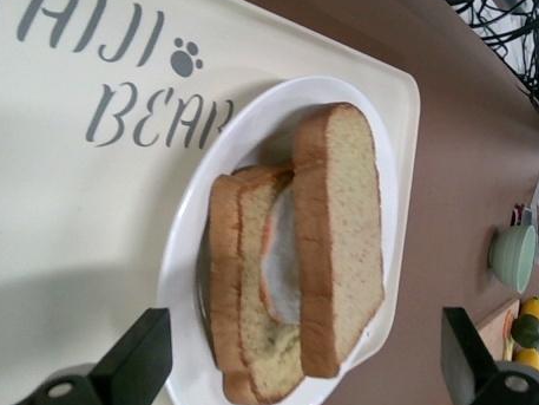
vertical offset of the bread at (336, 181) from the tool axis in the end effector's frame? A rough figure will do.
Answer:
35 mm up
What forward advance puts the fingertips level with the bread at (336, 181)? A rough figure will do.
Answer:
88 mm
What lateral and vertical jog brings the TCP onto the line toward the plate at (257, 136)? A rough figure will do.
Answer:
35 mm left and 58 mm up
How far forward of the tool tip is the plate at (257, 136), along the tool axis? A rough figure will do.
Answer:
105 mm
